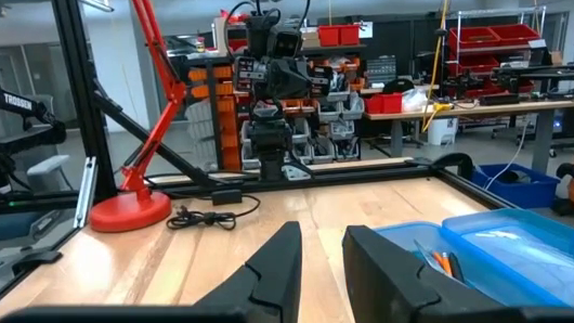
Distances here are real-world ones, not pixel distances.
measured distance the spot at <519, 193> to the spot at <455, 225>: 234 cm
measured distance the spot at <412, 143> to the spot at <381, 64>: 106 cm
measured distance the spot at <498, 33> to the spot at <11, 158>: 448 cm
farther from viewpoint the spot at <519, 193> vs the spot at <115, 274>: the spot at <519, 193>
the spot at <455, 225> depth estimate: 48 cm
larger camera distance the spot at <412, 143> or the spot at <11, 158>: the spot at <412, 143>
